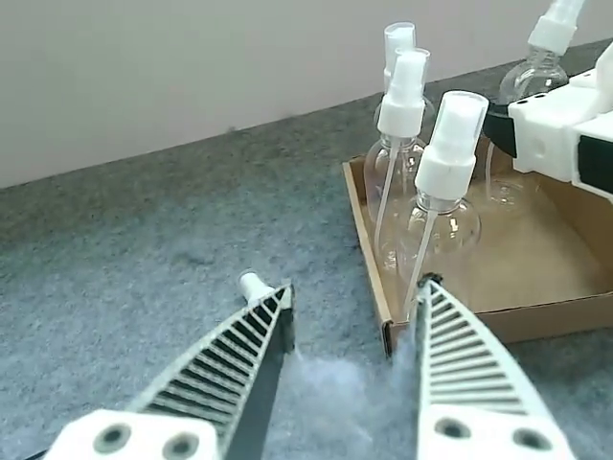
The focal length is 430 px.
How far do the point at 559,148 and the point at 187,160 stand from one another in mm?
350

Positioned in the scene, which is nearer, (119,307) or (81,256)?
(119,307)

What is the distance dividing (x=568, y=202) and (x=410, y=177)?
132 millimetres

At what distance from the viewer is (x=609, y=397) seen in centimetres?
21.9

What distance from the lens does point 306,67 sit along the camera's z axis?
448 mm

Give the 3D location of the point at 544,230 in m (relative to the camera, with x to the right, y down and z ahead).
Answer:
(0.165, 0.001, 0.301)

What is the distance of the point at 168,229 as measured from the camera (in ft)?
1.245

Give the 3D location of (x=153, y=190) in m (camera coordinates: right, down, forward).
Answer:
(-0.150, -0.039, 0.427)

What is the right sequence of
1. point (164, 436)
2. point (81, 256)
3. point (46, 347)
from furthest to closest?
point (81, 256) > point (46, 347) > point (164, 436)

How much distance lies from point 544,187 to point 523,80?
0.100 metres

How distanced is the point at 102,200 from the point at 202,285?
177mm

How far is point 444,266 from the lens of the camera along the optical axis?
21.8 centimetres

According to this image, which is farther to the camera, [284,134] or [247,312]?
[284,134]

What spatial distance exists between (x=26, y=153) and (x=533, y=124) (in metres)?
0.482

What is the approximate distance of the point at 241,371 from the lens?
0.323ft

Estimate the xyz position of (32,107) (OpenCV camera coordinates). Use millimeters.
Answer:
(-274, -122, 434)

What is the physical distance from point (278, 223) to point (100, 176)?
228 millimetres

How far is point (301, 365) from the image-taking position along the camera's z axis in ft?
0.843

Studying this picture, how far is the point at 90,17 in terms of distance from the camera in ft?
1.274

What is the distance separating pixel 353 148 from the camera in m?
0.415

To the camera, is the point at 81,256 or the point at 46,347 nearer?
the point at 46,347

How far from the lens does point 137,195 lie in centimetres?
42.6

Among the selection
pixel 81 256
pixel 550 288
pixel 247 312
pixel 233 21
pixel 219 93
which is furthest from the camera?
pixel 219 93
